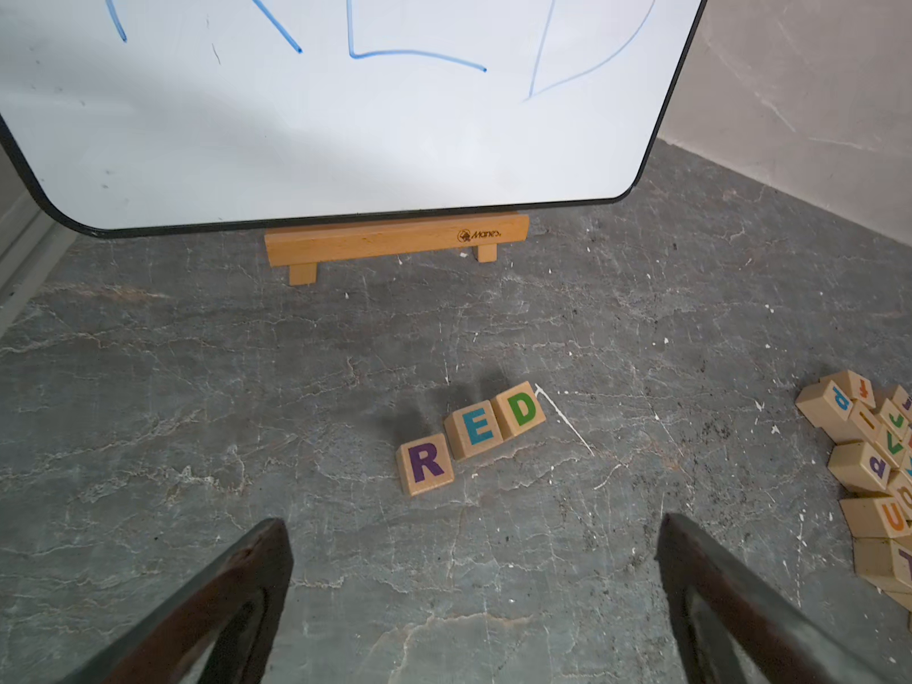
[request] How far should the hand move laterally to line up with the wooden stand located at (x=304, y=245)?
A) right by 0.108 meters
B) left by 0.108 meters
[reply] B
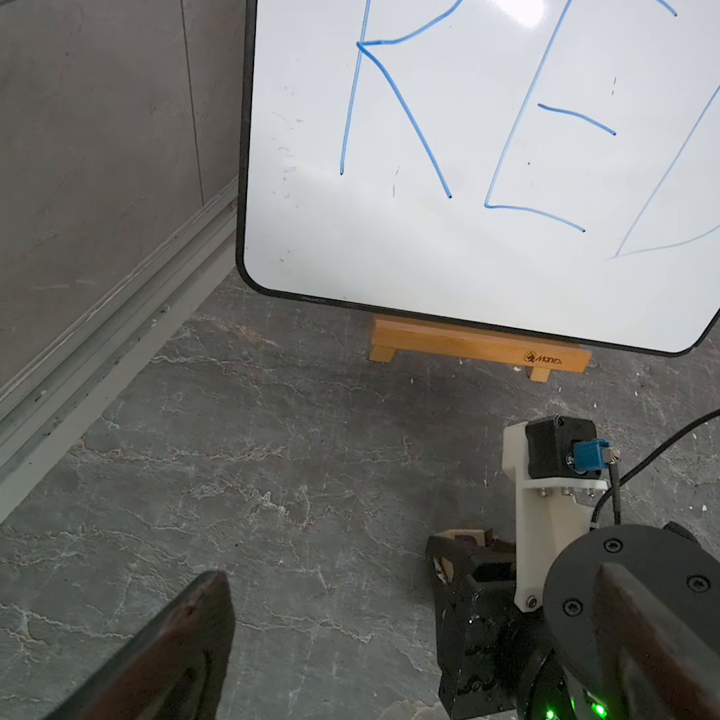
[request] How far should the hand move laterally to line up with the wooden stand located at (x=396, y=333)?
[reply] left by 0.010 meters
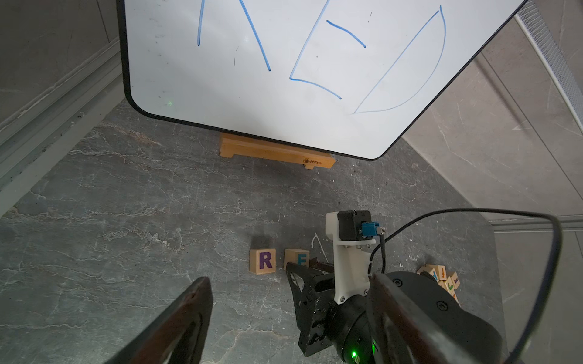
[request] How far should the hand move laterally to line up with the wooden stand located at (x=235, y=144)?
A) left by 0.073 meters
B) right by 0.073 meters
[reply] A
